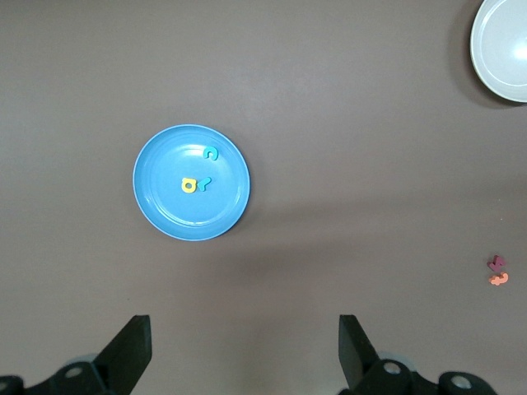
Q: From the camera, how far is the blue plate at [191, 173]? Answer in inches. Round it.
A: approximately 22in
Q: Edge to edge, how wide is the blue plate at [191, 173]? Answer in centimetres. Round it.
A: approximately 20cm
